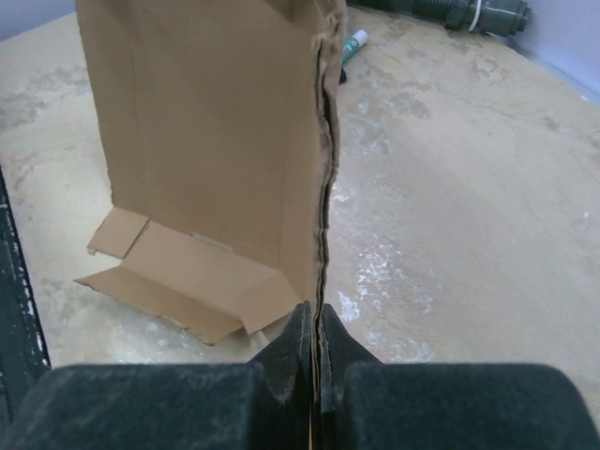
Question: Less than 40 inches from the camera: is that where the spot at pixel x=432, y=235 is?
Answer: Yes.

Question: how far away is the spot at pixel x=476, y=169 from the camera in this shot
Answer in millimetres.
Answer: It's roughly 476 millimetres from the lens.

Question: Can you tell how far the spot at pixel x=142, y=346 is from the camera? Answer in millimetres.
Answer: About 419 millimetres from the camera.

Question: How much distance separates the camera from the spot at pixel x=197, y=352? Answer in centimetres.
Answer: I'd say 40.7 centimetres.

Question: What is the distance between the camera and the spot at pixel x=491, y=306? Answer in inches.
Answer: Roughly 15.4 inches.

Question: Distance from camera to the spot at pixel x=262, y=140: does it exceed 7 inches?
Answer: Yes.

